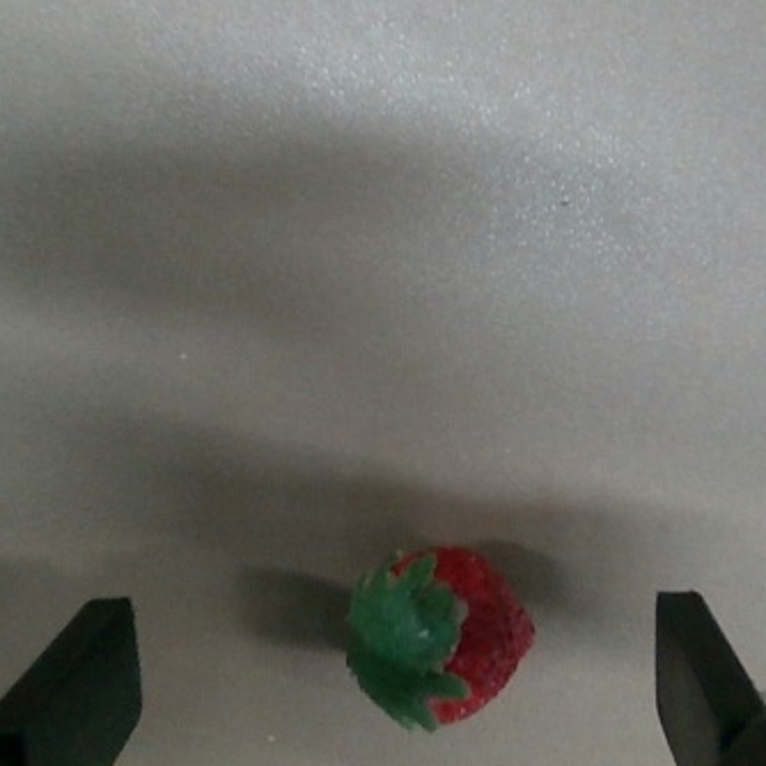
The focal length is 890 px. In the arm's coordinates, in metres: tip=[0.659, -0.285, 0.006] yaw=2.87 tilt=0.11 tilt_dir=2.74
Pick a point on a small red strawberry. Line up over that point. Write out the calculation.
Small red strawberry: pixel (441, 624)
Going straight down, the gripper lands at: (401, 647)
Error right in the picture ≈ 0.007 m
Error up in the picture ≈ 0.005 m
Picture right, in the arm's axes = (cos(yaw), sin(yaw)) = (cos(2.87), sin(2.87)) = (-0.963, 0.268)
Picture up, in the arm's axes = (-sin(yaw), cos(yaw)) = (-0.268, -0.963)
Move = error right × picture right + error up × picture up = 0.007 × (-0.963, 0.268) + 0.005 × (-0.268, -0.963) = (-0.008, -0.003) m
New position = tip + move = (0.659, -0.285) + (-0.008, -0.003) = (0.651, -0.288) m
Distance to move = √((-0.008)² + (-0.003)²) = 0.009 m
Lined up before the move (within 0.02 m)? 0.009 < 0.02, so yes
